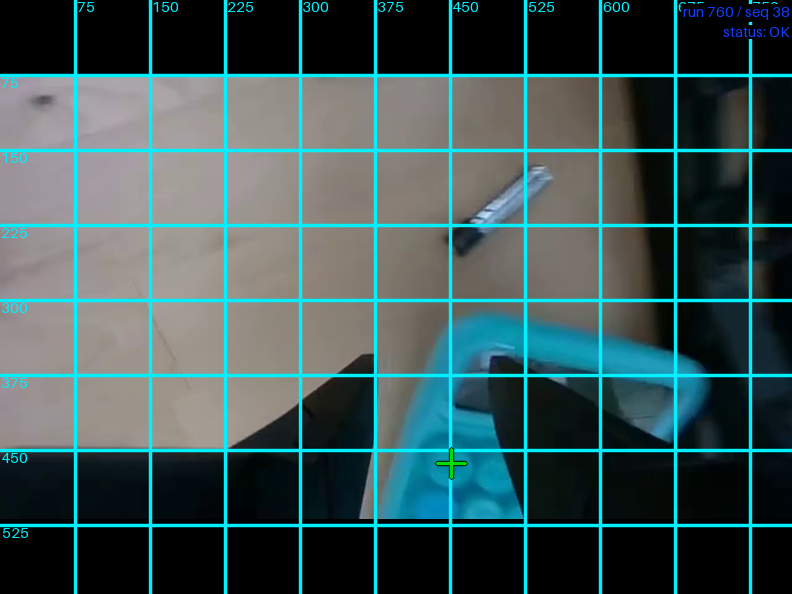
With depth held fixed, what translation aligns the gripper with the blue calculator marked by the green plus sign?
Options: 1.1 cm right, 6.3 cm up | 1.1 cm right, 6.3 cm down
1.1 cm right, 6.3 cm down
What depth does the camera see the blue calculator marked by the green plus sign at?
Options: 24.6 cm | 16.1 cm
16.1 cm
